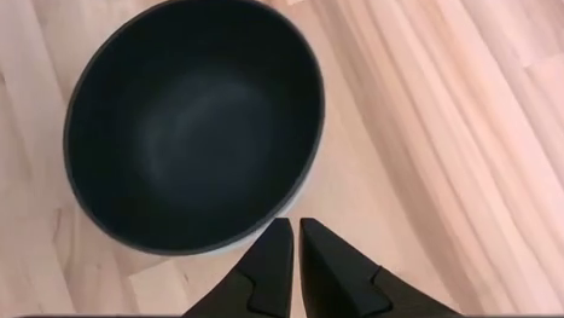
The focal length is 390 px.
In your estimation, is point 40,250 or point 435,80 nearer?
point 40,250

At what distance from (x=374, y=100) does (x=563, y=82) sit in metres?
0.185

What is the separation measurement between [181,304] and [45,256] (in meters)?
0.126

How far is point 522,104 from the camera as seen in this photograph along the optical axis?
380mm

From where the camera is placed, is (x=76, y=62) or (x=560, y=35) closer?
(x=76, y=62)

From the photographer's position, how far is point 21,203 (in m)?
0.334

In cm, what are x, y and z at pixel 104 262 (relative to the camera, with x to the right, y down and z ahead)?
(-15.3, 9.0, 32.9)

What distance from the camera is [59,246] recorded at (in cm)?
32.9

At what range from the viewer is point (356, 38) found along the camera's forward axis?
0.384m

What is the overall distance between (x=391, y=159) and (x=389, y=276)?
30.1 centimetres

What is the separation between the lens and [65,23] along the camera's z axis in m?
0.370

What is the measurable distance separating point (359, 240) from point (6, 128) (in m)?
0.336

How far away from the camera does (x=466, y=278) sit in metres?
0.346

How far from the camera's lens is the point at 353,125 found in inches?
14.40

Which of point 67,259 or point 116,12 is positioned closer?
point 67,259

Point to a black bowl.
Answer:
[196,121]

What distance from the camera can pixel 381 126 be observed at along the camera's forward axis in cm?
36.7

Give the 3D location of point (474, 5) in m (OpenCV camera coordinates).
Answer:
(0.190, -0.152, 0.398)
